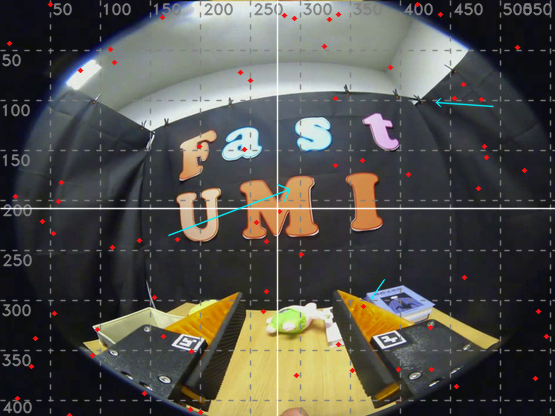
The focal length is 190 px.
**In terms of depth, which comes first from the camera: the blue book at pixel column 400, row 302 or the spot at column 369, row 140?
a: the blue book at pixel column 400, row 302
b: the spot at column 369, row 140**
a

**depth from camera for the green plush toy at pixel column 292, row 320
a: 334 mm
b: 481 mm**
b

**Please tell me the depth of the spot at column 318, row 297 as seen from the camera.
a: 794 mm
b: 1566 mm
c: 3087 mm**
a

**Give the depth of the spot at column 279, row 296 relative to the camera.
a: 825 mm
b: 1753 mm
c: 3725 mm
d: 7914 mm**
a

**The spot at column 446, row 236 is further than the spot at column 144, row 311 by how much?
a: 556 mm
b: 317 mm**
b

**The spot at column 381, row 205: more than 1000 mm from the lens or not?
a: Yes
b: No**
b

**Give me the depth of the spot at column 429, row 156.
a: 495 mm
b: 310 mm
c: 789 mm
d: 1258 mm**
c

